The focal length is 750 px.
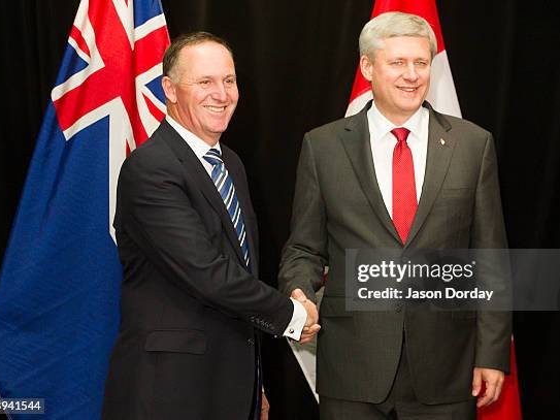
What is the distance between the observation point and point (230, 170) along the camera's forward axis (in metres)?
2.41

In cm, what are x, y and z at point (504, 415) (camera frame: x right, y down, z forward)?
(91, 83, 304)

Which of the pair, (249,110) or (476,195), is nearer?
(476,195)

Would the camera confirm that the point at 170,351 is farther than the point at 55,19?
No

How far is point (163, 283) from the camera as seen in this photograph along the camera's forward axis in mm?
2166

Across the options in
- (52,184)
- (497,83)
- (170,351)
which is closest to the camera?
(170,351)

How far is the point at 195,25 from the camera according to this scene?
132 inches

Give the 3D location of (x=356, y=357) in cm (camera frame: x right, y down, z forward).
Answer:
(23, 44, 224)

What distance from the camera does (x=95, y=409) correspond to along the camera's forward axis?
2944 millimetres

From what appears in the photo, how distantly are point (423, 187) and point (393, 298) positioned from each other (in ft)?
1.13

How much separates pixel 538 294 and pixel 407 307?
1.57m

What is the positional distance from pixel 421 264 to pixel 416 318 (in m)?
0.16

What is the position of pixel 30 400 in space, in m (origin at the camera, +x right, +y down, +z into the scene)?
(-0.96, 0.74, 2.91)

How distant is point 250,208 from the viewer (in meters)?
2.40

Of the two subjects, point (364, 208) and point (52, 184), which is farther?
point (52, 184)

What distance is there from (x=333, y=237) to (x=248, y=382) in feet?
1.66

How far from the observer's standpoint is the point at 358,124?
2374mm

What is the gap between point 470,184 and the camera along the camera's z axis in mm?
2240

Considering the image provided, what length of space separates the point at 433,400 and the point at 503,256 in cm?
48

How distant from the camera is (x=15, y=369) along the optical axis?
2.90 m

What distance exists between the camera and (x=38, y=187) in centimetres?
293

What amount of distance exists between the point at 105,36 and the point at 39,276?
38.3 inches

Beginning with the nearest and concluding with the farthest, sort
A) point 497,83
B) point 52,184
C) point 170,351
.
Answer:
point 170,351 → point 52,184 → point 497,83
